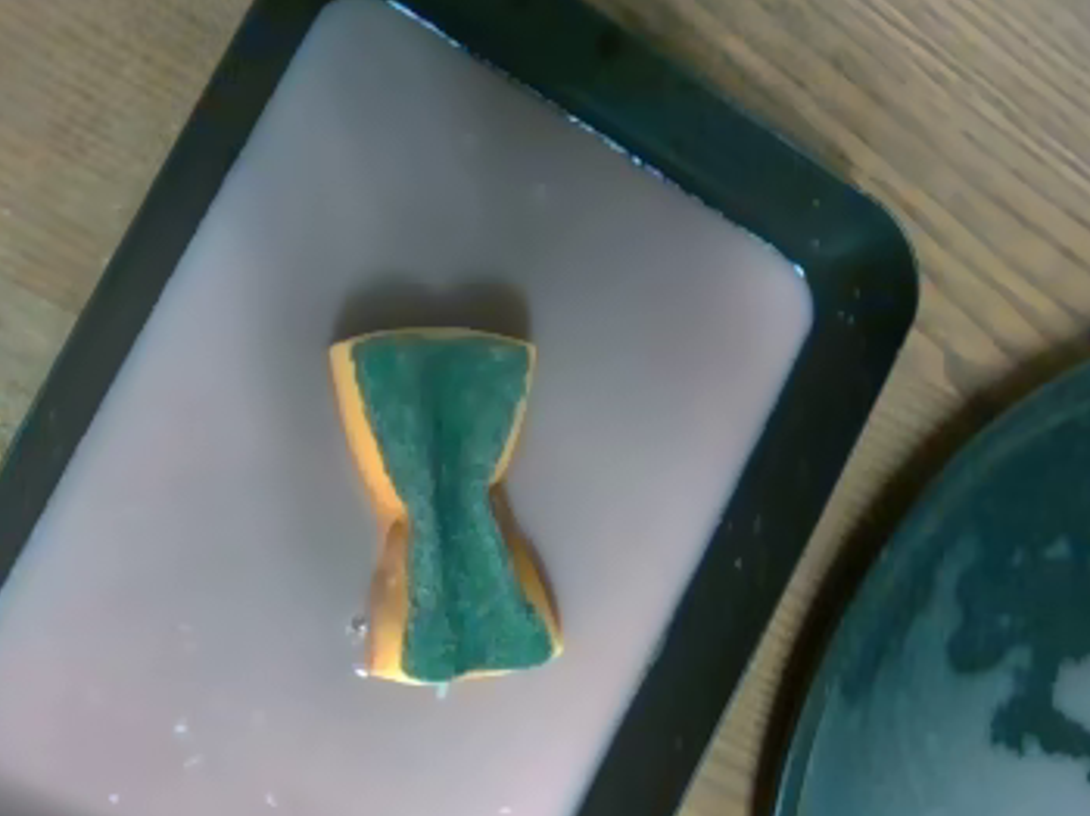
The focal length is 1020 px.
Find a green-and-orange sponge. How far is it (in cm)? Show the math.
Pixel: (446, 502)
Opposite edges: (429, 329), (463, 676)
Apparent span = sqrt((463 - 429)^2 + (676 - 329)^2) = 349 px
Physical span ≈ 8.8 cm
Distance = focal length * physical span / apparent span = 1020 * 8.8 / 349 = 25.7 cm
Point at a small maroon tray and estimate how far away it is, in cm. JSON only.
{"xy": [232, 612], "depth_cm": 27.2}
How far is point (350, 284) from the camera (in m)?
0.276
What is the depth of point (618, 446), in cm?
29.5
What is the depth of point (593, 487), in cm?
29.4
